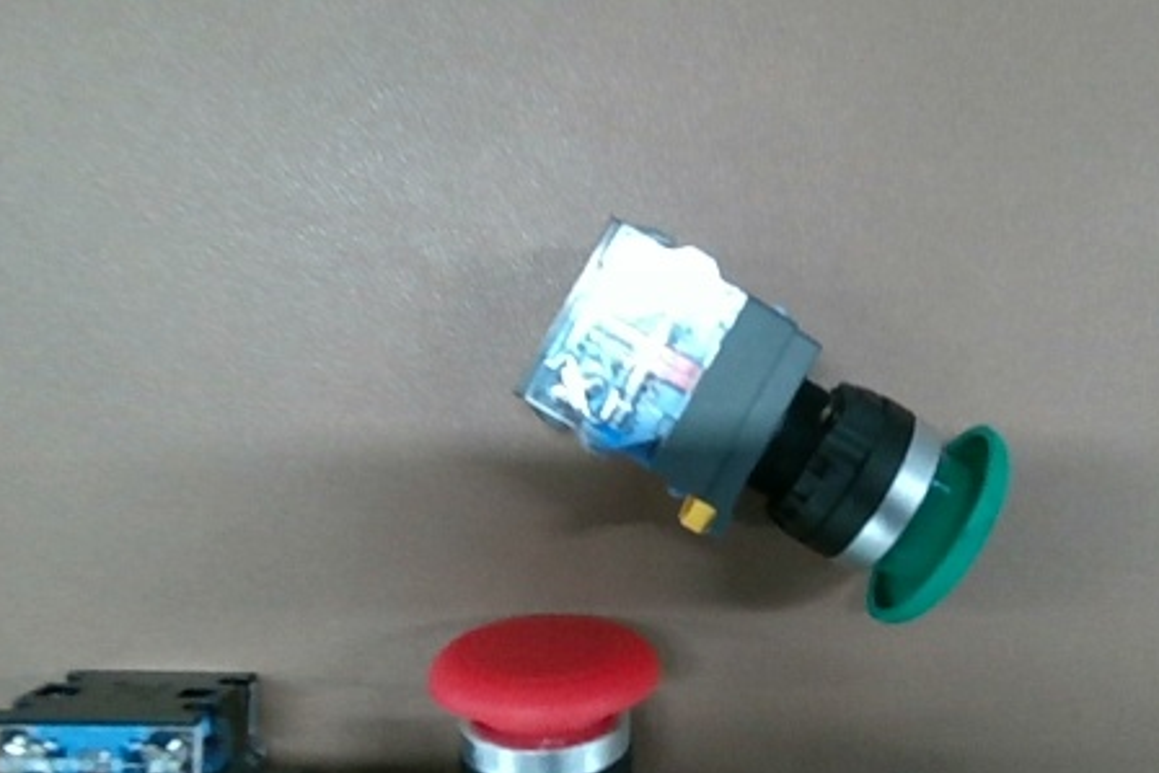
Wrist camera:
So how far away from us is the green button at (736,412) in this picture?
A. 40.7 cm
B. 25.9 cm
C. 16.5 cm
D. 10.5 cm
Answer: C
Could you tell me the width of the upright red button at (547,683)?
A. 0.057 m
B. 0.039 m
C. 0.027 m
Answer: B
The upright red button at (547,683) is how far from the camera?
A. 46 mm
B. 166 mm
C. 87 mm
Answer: B
